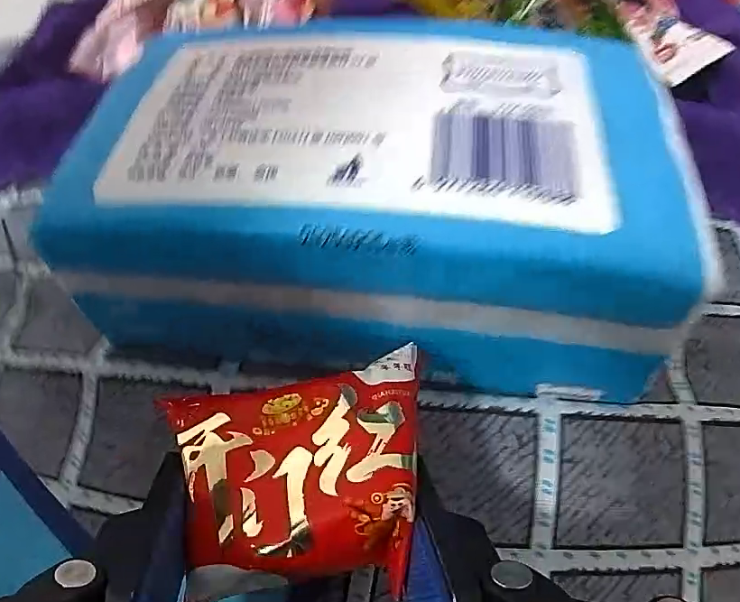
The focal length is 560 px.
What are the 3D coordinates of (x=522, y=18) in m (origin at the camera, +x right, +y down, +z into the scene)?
(0.067, -0.117, 0.206)

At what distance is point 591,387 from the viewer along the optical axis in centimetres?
13.1

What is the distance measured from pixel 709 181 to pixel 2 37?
45.4 cm

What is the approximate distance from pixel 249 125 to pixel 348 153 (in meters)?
0.03

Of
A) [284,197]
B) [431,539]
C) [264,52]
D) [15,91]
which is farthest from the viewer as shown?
[15,91]

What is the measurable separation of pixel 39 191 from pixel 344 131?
0.524ft

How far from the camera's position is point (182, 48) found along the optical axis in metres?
0.15

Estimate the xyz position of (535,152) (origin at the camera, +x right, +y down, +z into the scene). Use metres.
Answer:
(0.035, -0.031, 0.110)

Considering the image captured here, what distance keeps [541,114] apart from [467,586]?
0.10 meters

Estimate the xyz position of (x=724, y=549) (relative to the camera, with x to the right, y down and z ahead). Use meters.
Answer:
(0.094, 0.061, 0.111)

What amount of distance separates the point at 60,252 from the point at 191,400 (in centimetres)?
5.0

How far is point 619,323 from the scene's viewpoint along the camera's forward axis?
10.8 centimetres

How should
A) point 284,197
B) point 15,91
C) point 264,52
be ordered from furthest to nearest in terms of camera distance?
point 15,91 > point 264,52 > point 284,197

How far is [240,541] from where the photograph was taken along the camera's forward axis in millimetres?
92

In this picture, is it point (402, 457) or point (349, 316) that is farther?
point (349, 316)

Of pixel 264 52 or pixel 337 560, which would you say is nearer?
pixel 337 560

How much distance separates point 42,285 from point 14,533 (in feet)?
0.29

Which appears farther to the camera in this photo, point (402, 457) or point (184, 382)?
point (184, 382)

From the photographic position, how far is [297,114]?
122mm

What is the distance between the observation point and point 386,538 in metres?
0.09

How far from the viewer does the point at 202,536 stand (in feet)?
0.31

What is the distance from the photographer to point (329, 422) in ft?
0.34

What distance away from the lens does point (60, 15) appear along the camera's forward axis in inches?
9.19
